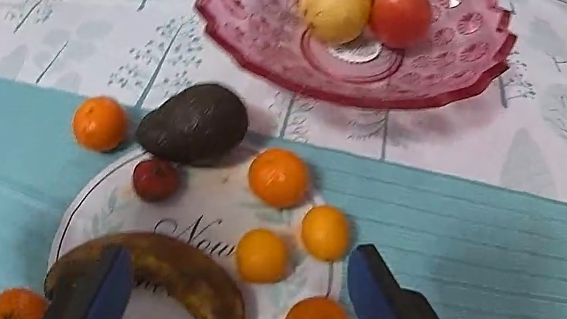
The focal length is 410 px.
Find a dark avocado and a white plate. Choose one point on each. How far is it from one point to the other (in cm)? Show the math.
Dark avocado: at (193, 124), depth ≈ 27.3 cm
White plate: at (104, 191), depth ≈ 30.1 cm
Gap in the image plane ≈ 8.8 cm
Depth gap = 30.1 − 27.3 = 2.8 cm
Straight-line distance = √(gap in the image plane² + depth gap²) = √(8.8² + 2.8²) = 9.2 cm
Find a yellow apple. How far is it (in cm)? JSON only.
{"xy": [334, 6], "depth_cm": 32.5}
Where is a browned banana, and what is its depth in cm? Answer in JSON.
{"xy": [171, 266], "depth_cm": 23.4}
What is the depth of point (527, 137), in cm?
29.7
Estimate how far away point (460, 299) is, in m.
0.230
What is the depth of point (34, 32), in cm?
43.7
